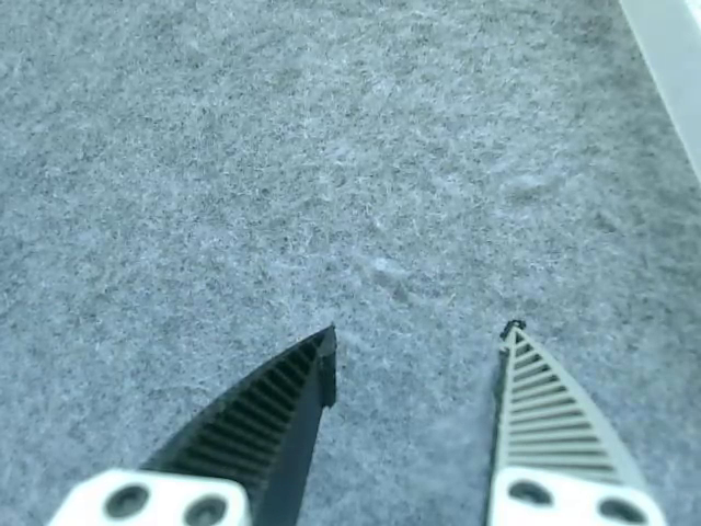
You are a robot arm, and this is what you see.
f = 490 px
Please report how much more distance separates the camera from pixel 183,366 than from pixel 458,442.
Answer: The gap is 0.03 m.
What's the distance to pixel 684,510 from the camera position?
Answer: I'd say 0.12 m.
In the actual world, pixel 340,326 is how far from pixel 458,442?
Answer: Just about 0.05 m.
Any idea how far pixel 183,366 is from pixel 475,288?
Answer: About 0.10 m.
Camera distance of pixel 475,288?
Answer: It's 0.15 m away.
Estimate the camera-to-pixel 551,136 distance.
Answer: Maybe 0.15 m.
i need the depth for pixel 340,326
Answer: Approximately 0.16 m.
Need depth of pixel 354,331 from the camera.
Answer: It's about 0.15 m away.
